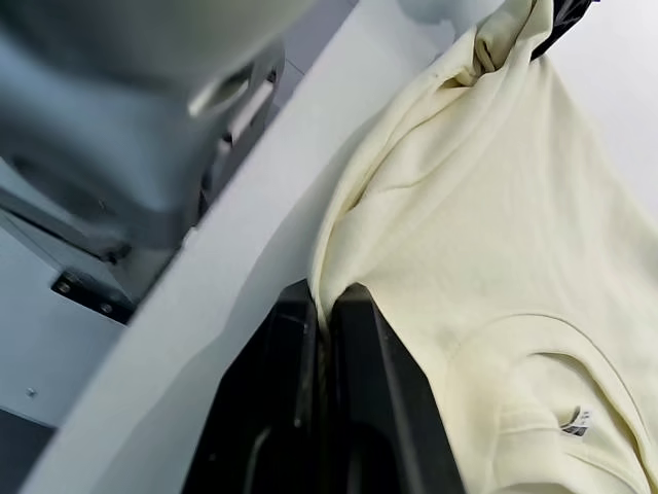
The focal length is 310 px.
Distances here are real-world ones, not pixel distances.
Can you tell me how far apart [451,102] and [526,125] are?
5.5cm

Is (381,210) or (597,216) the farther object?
(597,216)

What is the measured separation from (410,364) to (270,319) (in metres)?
0.03

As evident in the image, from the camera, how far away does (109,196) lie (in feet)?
0.40

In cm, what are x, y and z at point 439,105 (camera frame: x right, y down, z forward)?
(4.7, -6.7, 13.2)

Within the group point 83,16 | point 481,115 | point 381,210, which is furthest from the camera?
point 481,115

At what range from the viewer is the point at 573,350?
13.4 centimetres

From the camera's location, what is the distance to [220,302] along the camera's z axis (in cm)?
8.3

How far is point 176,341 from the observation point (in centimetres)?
7.6

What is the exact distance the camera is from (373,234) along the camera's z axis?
0.10 meters

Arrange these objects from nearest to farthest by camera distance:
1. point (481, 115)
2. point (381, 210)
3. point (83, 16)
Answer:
1. point (83, 16)
2. point (381, 210)
3. point (481, 115)

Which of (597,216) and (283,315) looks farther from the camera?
(597,216)

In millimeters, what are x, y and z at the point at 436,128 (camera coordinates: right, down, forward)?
(44, -55, 127)

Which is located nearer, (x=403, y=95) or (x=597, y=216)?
(x=403, y=95)

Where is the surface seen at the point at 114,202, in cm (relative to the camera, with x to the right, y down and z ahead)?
(-8.6, -2.5, 12.6)

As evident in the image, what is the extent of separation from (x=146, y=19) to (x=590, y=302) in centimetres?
20.4

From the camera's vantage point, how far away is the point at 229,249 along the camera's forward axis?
3.43 inches

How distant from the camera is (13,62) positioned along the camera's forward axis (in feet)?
0.26

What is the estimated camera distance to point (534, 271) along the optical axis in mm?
139

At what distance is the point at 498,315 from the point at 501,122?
0.307 feet

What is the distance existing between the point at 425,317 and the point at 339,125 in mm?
72

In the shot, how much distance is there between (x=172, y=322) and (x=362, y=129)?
87 millimetres

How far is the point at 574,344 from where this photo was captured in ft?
0.45
